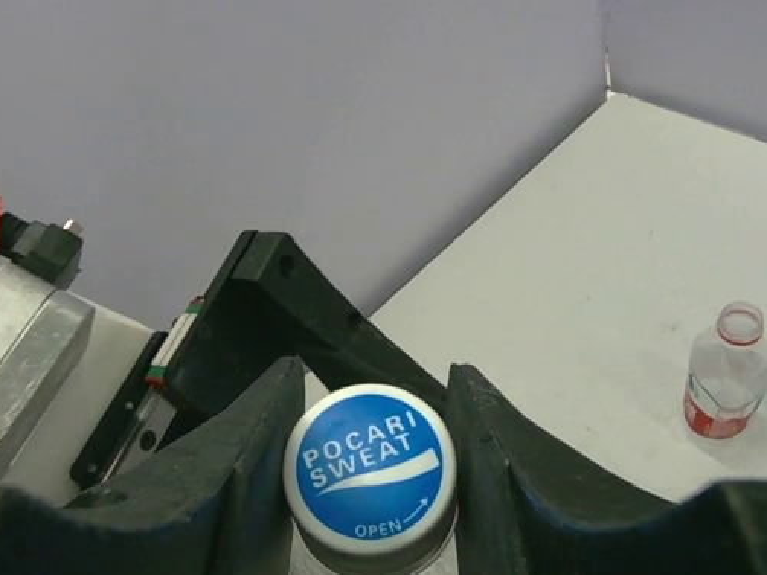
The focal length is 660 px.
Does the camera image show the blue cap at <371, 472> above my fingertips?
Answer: no
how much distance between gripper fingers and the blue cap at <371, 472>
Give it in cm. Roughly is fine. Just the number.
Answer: 4
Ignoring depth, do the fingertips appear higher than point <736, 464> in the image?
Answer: yes
